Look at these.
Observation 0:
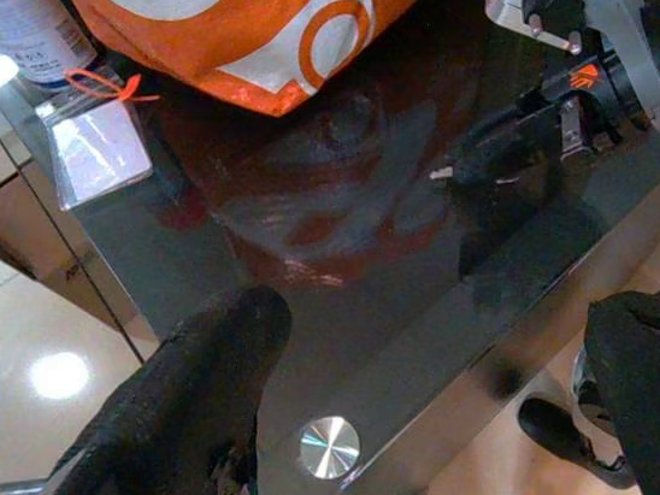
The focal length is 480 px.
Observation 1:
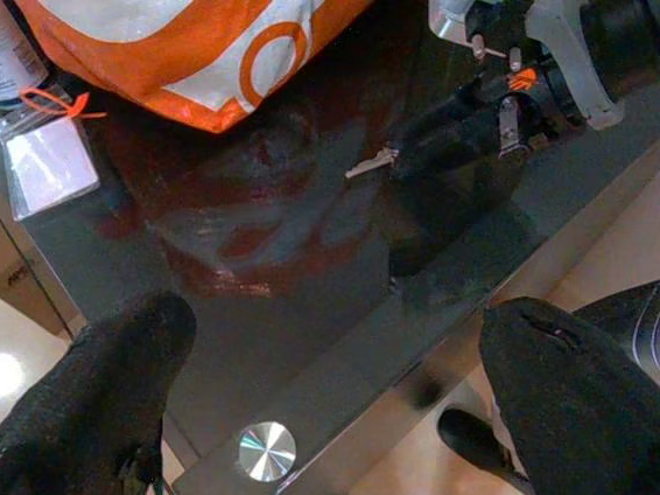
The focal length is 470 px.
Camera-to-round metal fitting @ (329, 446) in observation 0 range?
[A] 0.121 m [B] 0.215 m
B
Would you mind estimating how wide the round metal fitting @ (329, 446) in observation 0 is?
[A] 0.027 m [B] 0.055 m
A
